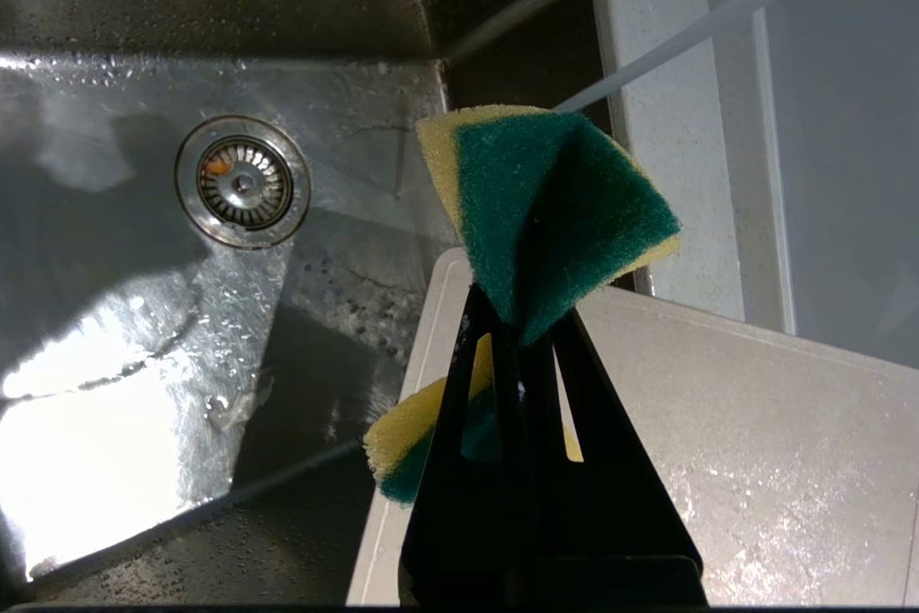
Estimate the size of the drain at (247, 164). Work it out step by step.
Actual size ≈ 11.8 cm
Endpoints: (222, 242), (262, 122)
Apparent size = √((262 - 222)² + (242 - 122)²) = 126 px
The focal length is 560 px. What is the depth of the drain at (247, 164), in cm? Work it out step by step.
Depth = focal length × actual size / apparent size = 560 × 11.8 / 126 = 52.4 cm
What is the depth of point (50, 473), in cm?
42.1
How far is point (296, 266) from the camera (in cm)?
53.6
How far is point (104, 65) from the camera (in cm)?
42.9
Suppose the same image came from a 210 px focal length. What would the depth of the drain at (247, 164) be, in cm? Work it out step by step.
Depth = focal length × actual size / apparent size = 210 × 11.8 / 126 = 19.7 cm
